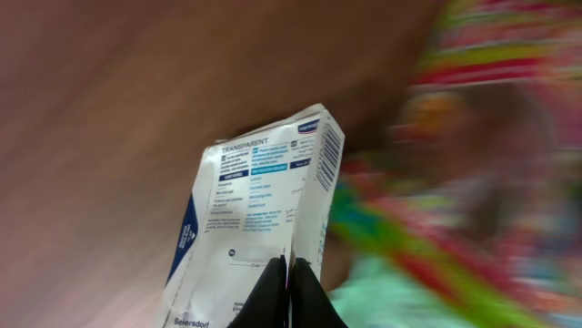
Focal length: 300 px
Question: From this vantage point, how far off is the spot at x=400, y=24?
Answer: Estimated at 17.9 cm.

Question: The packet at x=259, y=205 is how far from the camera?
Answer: 11.2 cm or so.

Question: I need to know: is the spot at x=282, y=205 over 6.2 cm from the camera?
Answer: Yep

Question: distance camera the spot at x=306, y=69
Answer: Around 18.7 cm.

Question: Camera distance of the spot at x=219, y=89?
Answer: 19.5 cm or so.

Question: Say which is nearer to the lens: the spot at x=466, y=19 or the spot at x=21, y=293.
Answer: Closer: the spot at x=466, y=19

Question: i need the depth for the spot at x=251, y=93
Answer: Its depth is about 19.1 cm.

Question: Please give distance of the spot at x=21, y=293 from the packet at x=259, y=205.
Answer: Best guess: 22.1 cm.

